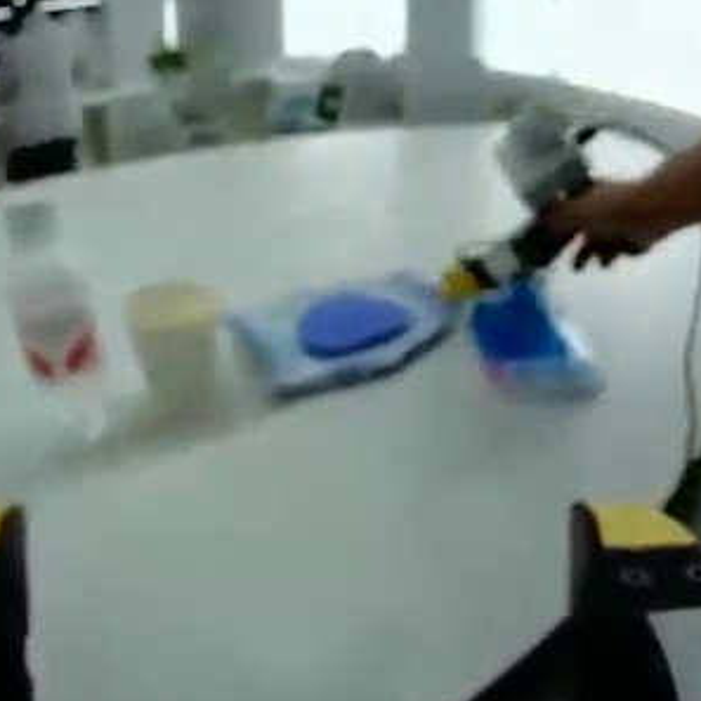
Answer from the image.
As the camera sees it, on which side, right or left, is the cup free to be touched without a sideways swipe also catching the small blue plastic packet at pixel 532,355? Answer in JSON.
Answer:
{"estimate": "left"}
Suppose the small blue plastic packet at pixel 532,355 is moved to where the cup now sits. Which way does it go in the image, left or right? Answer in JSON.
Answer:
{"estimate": "left"}
